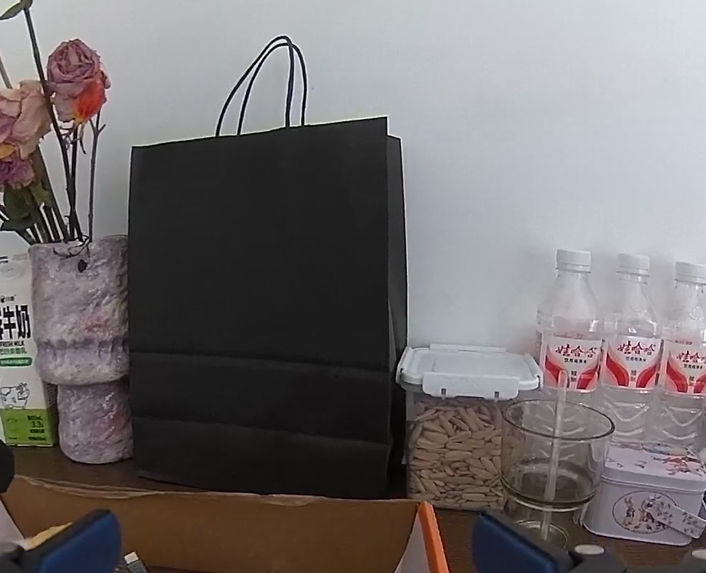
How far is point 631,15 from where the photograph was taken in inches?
18.27

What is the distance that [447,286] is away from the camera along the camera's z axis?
0.534 meters

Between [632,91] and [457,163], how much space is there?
0.205m

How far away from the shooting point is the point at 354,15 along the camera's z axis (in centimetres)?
52.4

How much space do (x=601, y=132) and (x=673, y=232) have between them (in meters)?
0.121

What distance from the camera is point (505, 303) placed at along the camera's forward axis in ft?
1.719

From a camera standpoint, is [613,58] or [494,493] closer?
[494,493]

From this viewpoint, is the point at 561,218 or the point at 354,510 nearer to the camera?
the point at 354,510

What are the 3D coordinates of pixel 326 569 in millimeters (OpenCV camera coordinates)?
(-15, 186, 324)

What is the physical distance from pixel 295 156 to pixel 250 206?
5.8 centimetres

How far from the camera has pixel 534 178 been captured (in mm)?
506

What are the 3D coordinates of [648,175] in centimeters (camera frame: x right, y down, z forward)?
(29.6, -12.3, 48.0)

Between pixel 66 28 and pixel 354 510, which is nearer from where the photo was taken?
pixel 354 510

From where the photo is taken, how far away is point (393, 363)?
441 millimetres

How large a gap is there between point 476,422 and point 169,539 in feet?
0.840

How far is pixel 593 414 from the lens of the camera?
0.393 metres

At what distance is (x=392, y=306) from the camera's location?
17.30 inches
